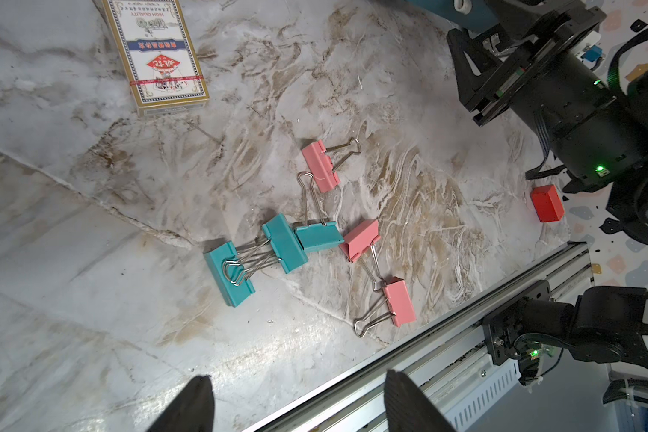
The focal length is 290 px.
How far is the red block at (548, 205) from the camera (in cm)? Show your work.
Physical span ~ 6.5 cm
Edge pixels: (541, 186), (554, 221)
Span in pixels = sqrt((554 - 541)**2 + (221 - 186)**2) = 37 px
Depth = focal length * physical span / span in pixels = 290 * 6.5 / 37 = 50.9 cm
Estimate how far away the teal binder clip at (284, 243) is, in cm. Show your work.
Physical span ~ 5.0 cm
Edge pixels: (271, 219), (297, 267)
Span in pixels = sqrt((297 - 271)**2 + (267 - 219)**2) = 55 px
Depth = focal length * physical span / span in pixels = 290 * 5.0 / 55 = 26.4 cm
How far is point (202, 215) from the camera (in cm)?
26.0
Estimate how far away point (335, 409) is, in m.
0.308
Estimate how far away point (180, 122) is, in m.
0.258
